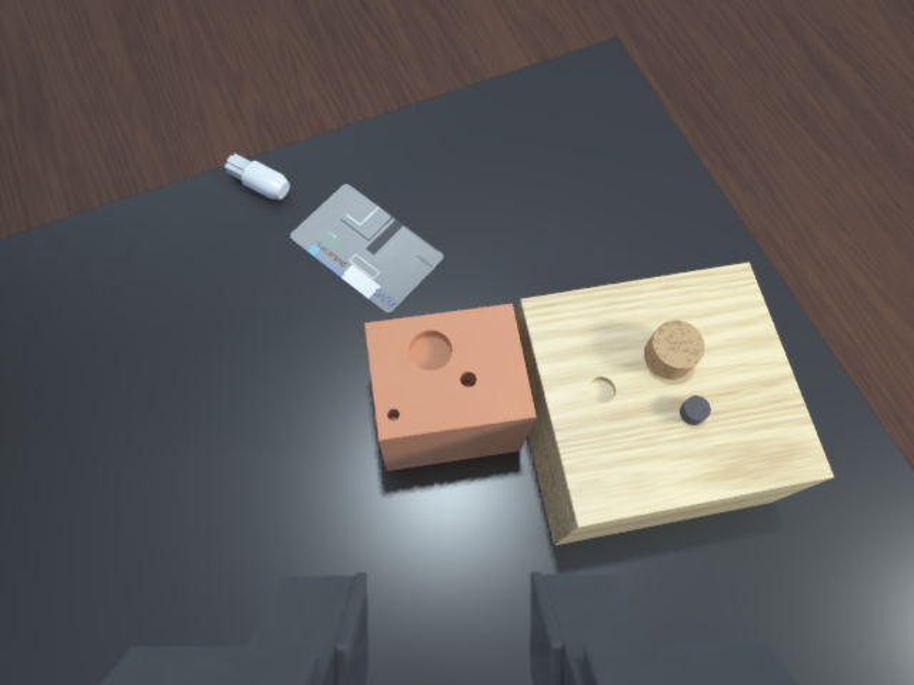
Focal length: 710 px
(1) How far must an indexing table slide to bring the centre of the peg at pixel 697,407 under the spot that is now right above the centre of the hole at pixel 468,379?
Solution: 11.0 cm
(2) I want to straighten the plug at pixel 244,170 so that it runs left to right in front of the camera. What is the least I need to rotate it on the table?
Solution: 30°
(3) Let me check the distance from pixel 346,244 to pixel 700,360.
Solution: 23.1 cm
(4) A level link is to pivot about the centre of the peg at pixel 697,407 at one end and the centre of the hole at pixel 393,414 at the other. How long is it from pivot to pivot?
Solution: 14.6 cm
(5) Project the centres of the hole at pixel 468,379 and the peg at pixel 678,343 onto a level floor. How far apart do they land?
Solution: 10.2 cm
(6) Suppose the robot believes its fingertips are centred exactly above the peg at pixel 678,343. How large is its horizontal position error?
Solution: 17.2 cm
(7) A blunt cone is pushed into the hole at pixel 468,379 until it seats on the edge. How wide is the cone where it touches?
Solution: 0.8 cm
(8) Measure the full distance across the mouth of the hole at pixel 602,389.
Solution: 1.4 cm
